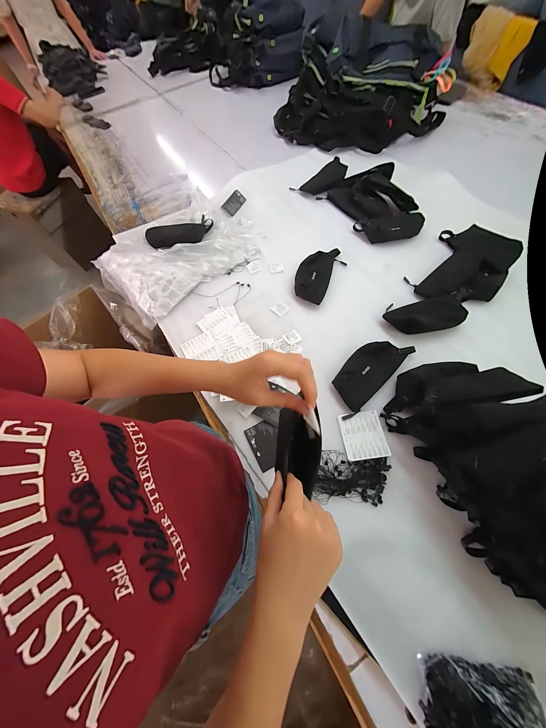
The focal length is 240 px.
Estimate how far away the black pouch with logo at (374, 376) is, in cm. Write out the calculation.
Opposite edges: (412, 346), (351, 411)
Actual size ≈ 21.3 cm
Apparent size = sqrt((412 - 351)^2 + (411 - 346)^2) = 89 px
Depth = focal length * actual size / apparent size = 240 * 21.3 / 89 = 57.4 cm
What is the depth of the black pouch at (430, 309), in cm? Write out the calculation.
Opposite edges: (389, 324), (465, 307)
Actual size ≈ 20.0 cm
Apparent size = sqrt((465 - 389)^2 + (324 - 307)^2) = 78 px
Depth = focal length * actual size / apparent size = 240 * 20.0 / 78 = 61.5 cm
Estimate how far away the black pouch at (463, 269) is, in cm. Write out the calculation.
Opposite edges: (414, 291), (521, 242)
Actual size ≈ 33.3 cm
Apparent size = sqrt((521 - 414)^2 + (291 - 242)^2) = 118 px
Depth = focal length * actual size / apparent size = 240 * 33.3 / 118 = 67.7 cm
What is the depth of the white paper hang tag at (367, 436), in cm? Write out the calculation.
Opposite edges: (358, 412), (369, 459)
Actual size ≈ 10.6 cm
Apparent size = sqrt((369 - 358)^2 + (459 - 412)^2) = 48 px
Depth = focal length * actual size / apparent size = 240 * 10.6 / 48 = 53.0 cm
